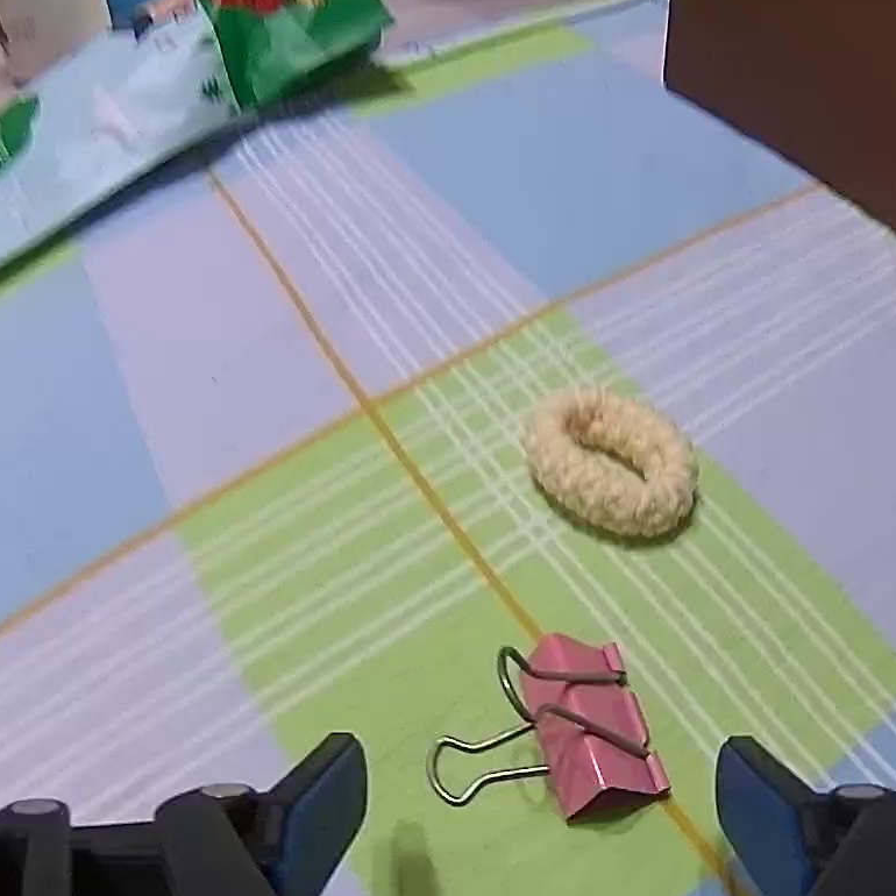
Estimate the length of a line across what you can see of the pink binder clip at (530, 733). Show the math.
Actual span ~ 5.3 cm
Opposite edges: (427, 758), (639, 707)
Apparent span = sqrt((639 - 427)**2 + (758 - 707)**2) = 218 px
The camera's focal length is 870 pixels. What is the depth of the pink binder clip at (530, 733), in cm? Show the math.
Distance from the camera = focal length * actual span / apparent span = 870 * 5.3 / 218 = 21.2 cm
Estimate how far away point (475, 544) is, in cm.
24.2
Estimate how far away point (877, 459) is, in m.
0.26
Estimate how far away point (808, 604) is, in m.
0.23
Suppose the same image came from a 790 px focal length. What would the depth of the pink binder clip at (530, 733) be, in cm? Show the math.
Distance from the camera = focal length * actual span / apparent span = 790 * 5.3 / 218 = 19.2 cm
